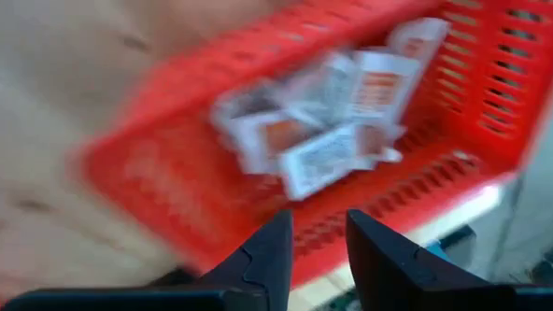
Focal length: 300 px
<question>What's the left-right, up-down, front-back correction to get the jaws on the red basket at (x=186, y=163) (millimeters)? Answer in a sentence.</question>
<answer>Seen from the gripper's frame, the fingertips reach the red basket at (x=186, y=163) by moving 60 mm left, 8 mm up and 37 mm forward.</answer>
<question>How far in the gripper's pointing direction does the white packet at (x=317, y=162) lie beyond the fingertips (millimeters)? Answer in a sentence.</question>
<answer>The forward distance from the fingertips along the gripper's axis to the white packet at (x=317, y=162) is 47 mm.</answer>
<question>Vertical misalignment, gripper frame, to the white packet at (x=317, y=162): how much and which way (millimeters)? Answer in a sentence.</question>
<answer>Viewed through the wrist-mounted camera, the white packet at (x=317, y=162) is displaced vertically from the gripper's boresight by 5 mm up.</answer>
